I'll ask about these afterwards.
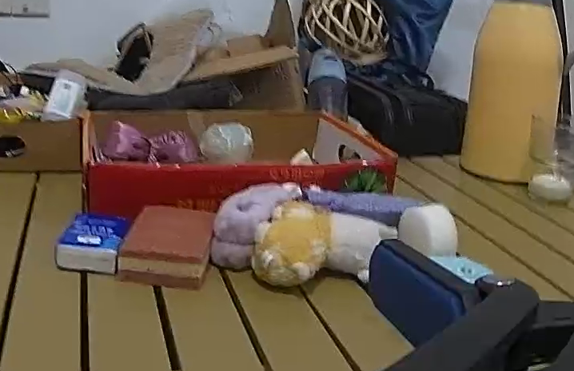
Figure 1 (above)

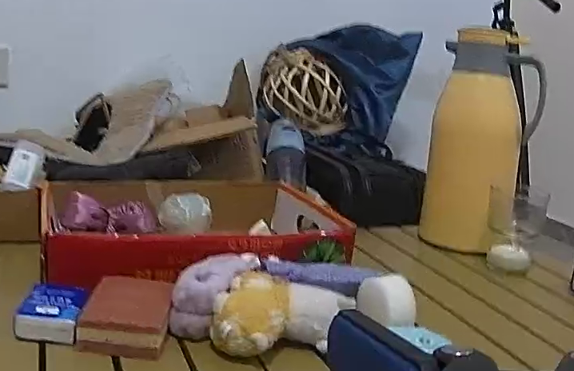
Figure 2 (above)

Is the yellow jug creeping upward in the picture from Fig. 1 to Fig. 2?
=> no
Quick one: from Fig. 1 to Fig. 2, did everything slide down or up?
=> down
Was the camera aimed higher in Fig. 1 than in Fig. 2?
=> no
